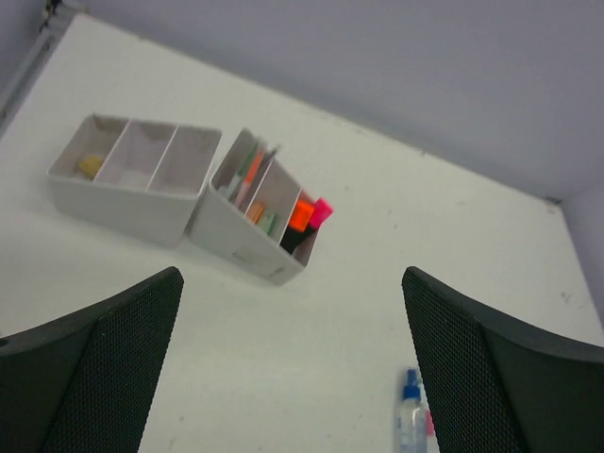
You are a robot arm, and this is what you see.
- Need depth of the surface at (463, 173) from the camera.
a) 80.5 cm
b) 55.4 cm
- a)
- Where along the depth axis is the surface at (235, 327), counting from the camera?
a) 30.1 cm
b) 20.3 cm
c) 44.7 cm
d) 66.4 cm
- c)
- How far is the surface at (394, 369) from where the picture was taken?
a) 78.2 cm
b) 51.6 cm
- b)
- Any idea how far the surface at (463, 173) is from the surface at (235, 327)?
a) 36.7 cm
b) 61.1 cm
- b)
